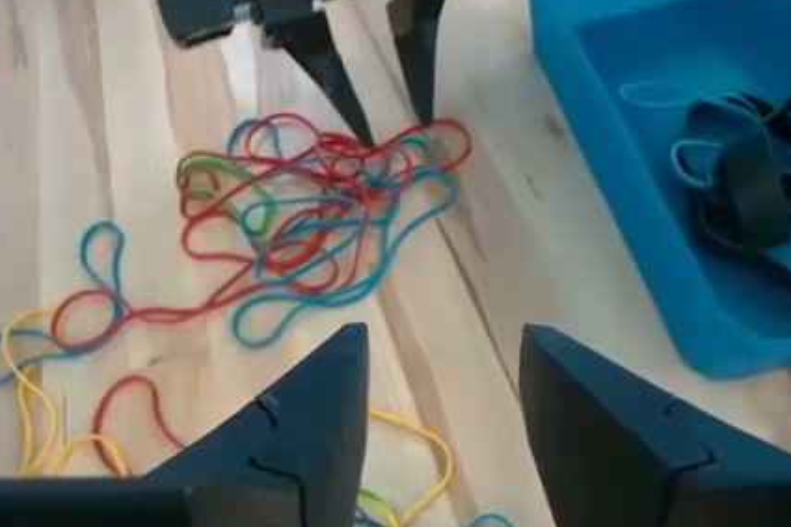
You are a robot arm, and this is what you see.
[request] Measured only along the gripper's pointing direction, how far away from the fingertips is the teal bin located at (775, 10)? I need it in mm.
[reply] 301
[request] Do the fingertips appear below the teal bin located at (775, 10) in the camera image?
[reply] yes
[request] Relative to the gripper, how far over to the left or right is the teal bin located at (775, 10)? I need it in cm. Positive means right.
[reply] 22.0
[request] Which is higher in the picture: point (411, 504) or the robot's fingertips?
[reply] the robot's fingertips
